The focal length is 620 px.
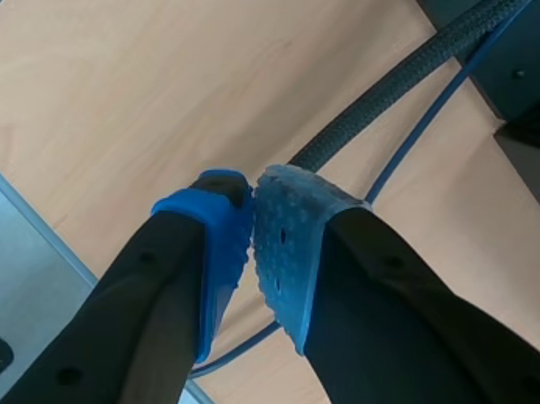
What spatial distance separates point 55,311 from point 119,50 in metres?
0.885

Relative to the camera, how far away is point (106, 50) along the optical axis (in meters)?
0.320

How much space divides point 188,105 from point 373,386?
264mm

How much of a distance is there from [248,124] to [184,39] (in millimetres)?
59

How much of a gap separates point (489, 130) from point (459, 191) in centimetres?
3.9

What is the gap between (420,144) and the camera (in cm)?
36.7

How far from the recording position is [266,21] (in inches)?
13.06

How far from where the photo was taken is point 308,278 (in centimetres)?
10.9

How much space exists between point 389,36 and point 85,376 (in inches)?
12.31

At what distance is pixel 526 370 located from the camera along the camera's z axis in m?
0.072

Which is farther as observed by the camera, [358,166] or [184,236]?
[358,166]

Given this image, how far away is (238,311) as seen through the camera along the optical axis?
377 millimetres

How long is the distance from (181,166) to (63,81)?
3.15 inches

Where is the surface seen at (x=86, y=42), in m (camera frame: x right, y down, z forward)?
(-0.098, -0.085, 0.317)

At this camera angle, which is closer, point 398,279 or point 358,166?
point 398,279

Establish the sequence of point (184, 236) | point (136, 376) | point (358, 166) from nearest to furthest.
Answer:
point (136, 376) < point (184, 236) < point (358, 166)

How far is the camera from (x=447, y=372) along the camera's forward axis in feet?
0.243

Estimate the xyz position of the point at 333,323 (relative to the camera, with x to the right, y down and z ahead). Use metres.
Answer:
(0.010, 0.020, 0.104)

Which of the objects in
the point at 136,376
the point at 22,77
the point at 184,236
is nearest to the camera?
the point at 136,376

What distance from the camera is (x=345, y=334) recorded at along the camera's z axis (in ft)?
0.328

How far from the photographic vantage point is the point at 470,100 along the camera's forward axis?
0.364 metres

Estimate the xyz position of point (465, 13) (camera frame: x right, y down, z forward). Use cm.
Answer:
(9.5, -9.3, 31.0)

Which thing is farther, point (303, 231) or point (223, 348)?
point (223, 348)
